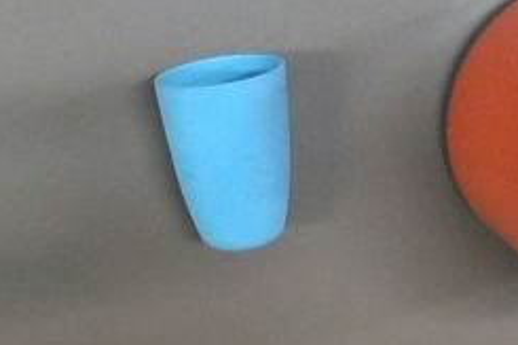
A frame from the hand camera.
Query: Does the cup at column 225, row 102 surpass 5 inches in width?
A) No B) Yes
Result: A
Query: Tell me the distance from the camera to the cup at column 225, row 102.
A) 10.2 inches B) 6.0 inches C) 17.5 inches
Result: C
Query: how long the cup at column 225, row 102 is?
A) 7.6 inches B) 4.6 inches
Result: B
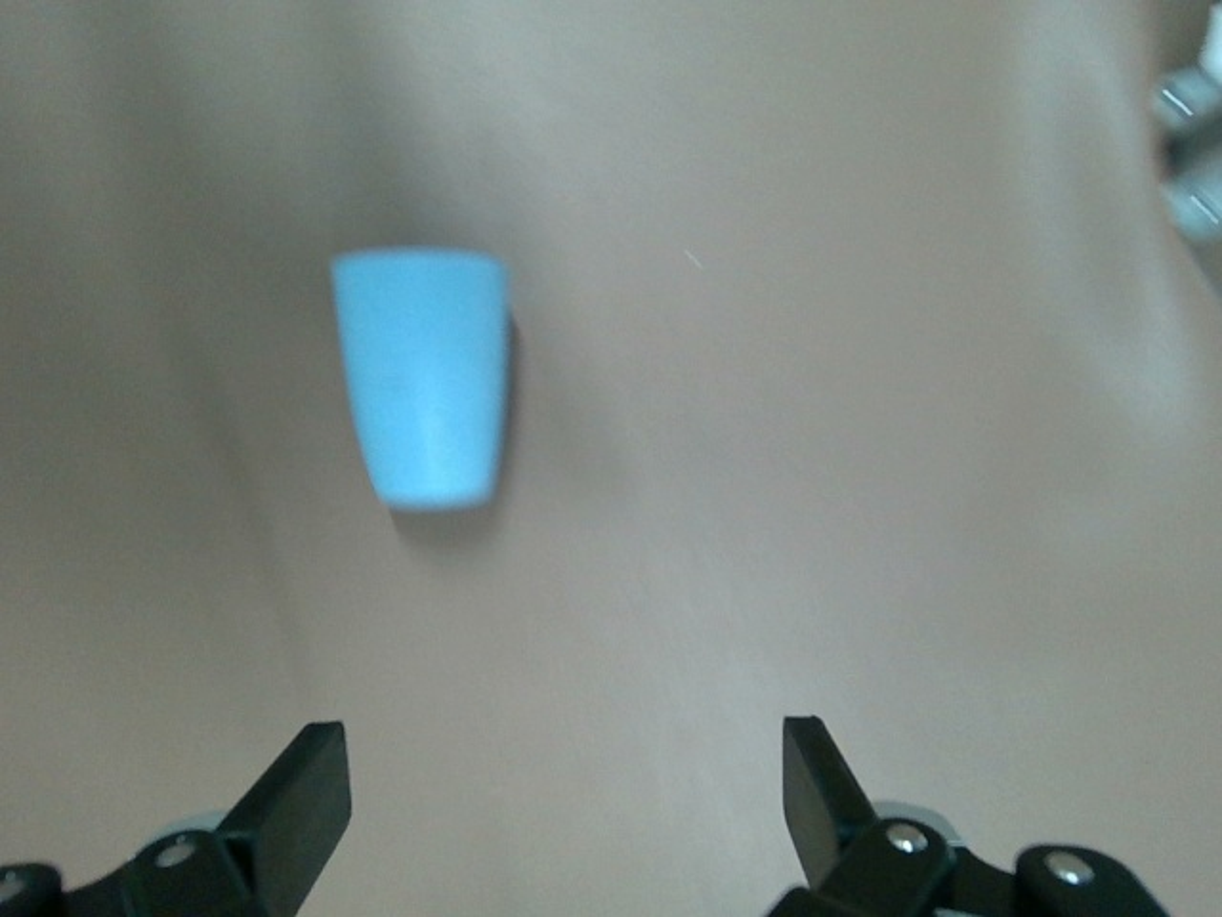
Query: Tell me the distance from the camera to the cup.
A) 21.6 inches B) 11.5 inches
Result: B
